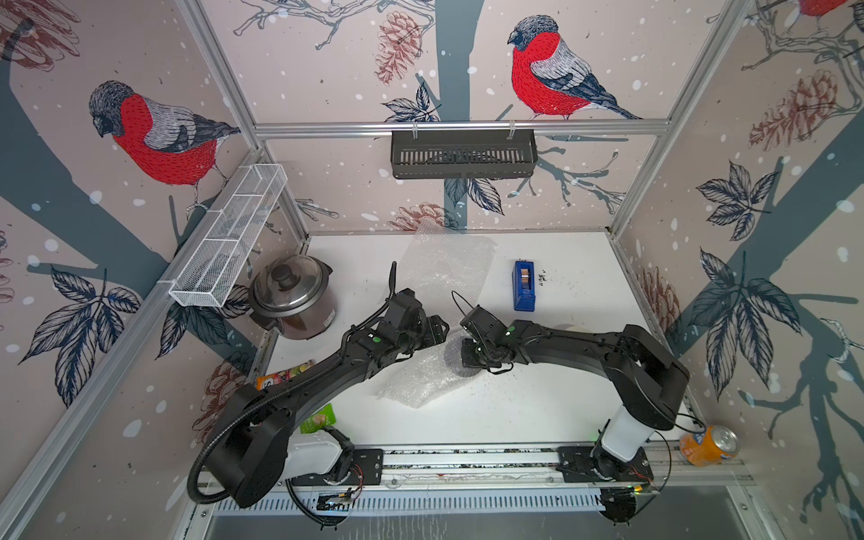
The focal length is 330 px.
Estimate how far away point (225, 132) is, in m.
0.868
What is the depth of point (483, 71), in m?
0.869
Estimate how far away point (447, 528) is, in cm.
68.0
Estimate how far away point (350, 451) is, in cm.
67.4
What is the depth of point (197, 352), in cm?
77.7
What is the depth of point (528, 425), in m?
0.816
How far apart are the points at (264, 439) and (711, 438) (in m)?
0.852
